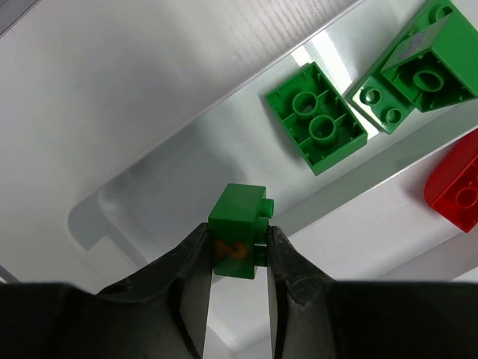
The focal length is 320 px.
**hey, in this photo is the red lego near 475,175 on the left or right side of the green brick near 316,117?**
right

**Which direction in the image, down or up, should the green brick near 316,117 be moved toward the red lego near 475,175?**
down

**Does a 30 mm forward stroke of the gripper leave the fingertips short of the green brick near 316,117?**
yes

